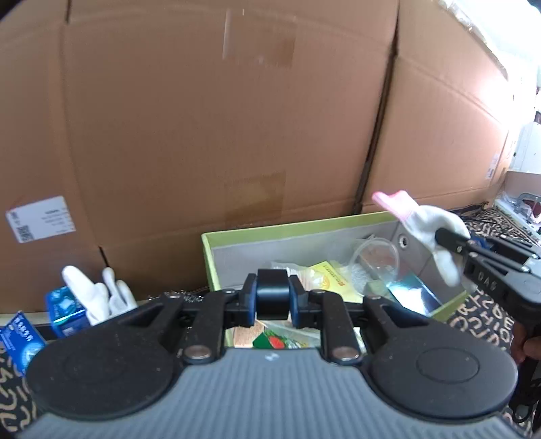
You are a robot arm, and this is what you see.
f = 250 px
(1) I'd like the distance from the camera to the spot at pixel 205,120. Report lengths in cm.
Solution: 20.2 centimeters
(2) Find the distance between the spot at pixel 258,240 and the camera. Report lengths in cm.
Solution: 27.6 centimeters
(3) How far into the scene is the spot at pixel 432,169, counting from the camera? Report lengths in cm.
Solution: 39.2 centimeters
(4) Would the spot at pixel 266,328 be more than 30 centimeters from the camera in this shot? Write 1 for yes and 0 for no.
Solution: 0
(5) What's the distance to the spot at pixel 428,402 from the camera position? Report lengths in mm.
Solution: 37 millimeters
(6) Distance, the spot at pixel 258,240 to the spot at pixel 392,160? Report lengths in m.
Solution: 0.228 meters
